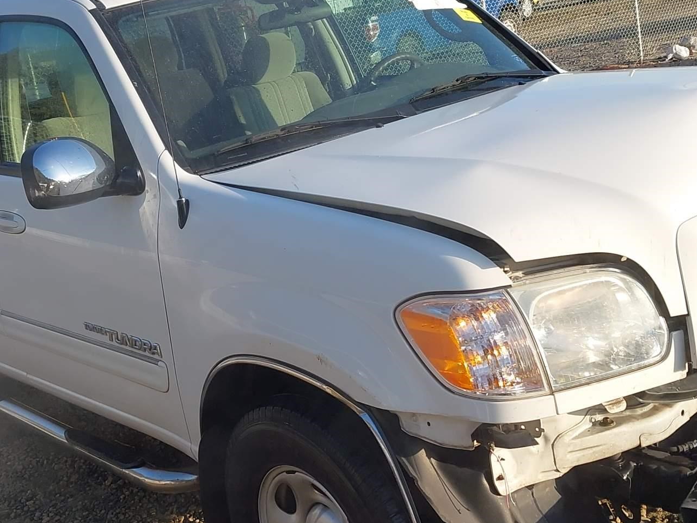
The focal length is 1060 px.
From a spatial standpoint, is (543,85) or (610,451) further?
(543,85)

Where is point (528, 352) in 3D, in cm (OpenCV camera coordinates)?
(40, 20, 237)

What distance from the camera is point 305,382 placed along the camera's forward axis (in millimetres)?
2748

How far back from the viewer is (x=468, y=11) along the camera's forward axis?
14.2 ft

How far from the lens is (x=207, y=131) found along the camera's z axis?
3.30 metres

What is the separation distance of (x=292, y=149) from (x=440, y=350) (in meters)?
1.08

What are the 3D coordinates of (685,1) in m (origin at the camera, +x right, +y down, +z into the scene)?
(6.36, -4.91, 20.44)

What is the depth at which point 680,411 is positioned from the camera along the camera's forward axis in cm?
261

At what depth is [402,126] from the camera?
3327mm

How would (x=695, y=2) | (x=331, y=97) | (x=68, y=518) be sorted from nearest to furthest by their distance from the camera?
(x=331, y=97) → (x=68, y=518) → (x=695, y=2)

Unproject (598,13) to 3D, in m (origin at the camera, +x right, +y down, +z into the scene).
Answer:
(4.21, -4.18, 18.17)

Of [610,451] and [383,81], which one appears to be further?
[383,81]

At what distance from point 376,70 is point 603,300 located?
61.9 inches

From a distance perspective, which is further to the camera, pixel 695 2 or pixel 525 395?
pixel 695 2

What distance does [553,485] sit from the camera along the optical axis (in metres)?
2.63

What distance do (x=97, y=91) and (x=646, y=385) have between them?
6.64 ft

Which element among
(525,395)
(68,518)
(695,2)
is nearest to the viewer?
(525,395)

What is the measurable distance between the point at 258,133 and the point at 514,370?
1.33 m

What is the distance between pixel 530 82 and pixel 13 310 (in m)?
2.10

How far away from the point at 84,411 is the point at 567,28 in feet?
51.9

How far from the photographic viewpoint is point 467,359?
2358 mm

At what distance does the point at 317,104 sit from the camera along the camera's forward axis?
351 centimetres

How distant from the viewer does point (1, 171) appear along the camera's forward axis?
3960mm
